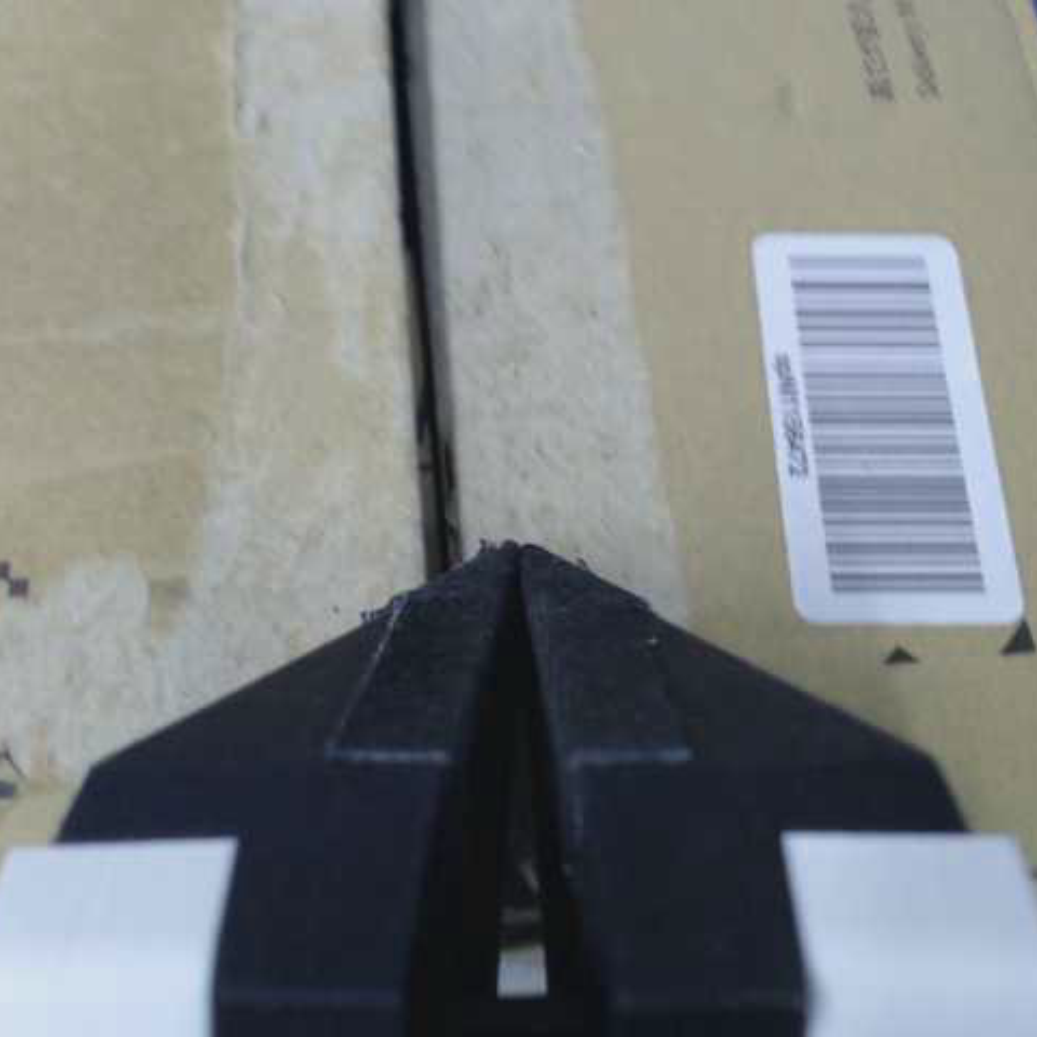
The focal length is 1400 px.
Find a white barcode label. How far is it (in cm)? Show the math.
Pixel: (889, 422)
Endpoints: (775, 443), (987, 419)
Span in pixels = √((987 − 775)² + (443 − 419)²) = 213 px
Physical span ≈ 2.7 cm
Distance from the camera = focal length × physical span ÷ span in pixels = 1400 × 2.7 ÷ 213 = 17.7 cm
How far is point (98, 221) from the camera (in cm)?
18.2
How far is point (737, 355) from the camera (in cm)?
17.5
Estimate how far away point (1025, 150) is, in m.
0.19
